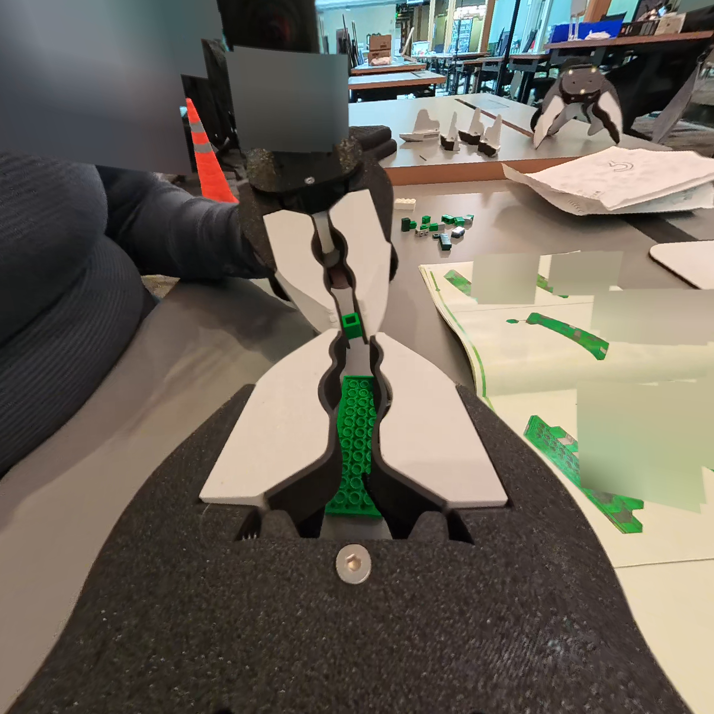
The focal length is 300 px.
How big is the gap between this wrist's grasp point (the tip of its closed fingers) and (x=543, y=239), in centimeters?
36.1

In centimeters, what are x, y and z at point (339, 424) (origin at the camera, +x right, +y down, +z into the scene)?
(-1.2, 4.5, 20.0)

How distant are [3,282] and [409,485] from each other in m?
0.25

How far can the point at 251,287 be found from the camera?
338 millimetres

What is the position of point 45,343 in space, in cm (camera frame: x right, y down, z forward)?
(-21.4, -0.9, 20.6)

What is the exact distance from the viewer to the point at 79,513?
6.77 inches

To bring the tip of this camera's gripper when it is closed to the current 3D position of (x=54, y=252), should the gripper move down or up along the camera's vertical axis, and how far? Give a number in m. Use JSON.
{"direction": "up", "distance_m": 0.060}

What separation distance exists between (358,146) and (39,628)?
296 mm

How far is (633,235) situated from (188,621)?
1.732 ft

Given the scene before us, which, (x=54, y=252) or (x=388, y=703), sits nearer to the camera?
(x=388, y=703)

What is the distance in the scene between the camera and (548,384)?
211 millimetres

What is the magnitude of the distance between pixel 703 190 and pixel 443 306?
1.334ft

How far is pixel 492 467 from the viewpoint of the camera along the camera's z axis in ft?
0.23

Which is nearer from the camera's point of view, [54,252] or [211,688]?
[211,688]

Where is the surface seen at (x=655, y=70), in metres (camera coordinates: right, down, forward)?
(2.165, -2.076, 2.174)

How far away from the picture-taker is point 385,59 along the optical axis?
357.3cm

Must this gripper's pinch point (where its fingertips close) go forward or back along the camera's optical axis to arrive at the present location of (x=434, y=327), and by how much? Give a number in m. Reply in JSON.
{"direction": "forward", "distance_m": 0.128}

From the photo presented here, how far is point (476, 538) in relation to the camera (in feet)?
0.18

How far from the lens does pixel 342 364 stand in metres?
0.12

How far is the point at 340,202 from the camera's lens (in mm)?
175

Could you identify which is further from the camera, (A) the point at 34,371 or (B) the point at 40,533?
(A) the point at 34,371

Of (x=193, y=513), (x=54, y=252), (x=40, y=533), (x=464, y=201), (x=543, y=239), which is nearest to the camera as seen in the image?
(x=193, y=513)

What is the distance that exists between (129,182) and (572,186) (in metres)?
0.52

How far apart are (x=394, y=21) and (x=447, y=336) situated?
22.272 ft

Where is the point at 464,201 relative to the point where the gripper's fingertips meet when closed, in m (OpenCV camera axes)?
(0.176, -0.246, 0.348)

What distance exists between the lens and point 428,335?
26.4 cm

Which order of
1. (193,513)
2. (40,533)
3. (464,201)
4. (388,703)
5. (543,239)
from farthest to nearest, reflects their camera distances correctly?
(464,201) > (543,239) > (40,533) > (193,513) > (388,703)
